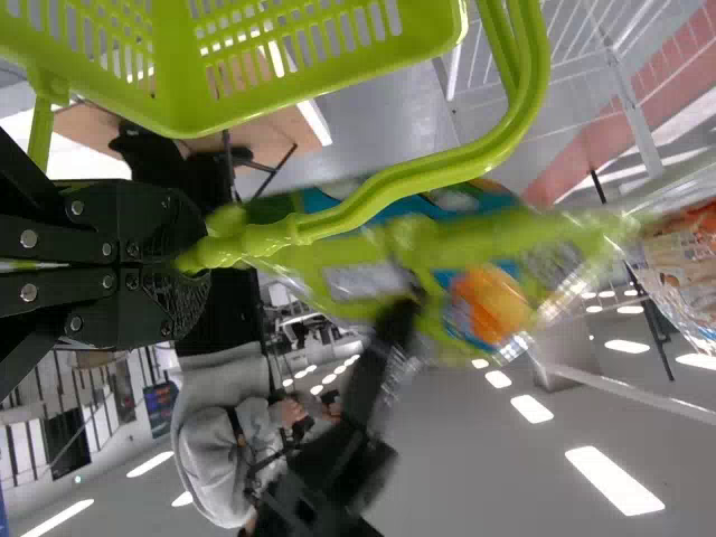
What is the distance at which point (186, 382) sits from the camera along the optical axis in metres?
1.44

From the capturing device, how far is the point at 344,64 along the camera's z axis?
351mm

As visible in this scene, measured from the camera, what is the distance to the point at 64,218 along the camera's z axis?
0.15m

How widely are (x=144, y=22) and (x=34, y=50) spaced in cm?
10.6

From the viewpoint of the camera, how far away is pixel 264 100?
36.7 cm

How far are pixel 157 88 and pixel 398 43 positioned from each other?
0.20 metres

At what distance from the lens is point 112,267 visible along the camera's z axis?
0.532 feet

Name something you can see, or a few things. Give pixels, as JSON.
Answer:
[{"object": "green basket", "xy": [302, 67]}]

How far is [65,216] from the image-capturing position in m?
0.15

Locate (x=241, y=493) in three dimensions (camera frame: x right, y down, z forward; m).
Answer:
(-0.375, 0.743, 1.409)

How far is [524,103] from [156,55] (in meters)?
0.31

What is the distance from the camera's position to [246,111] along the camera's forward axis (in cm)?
37.0

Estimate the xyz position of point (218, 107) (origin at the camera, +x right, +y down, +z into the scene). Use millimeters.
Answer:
(-119, -134, 376)

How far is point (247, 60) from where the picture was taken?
378 millimetres
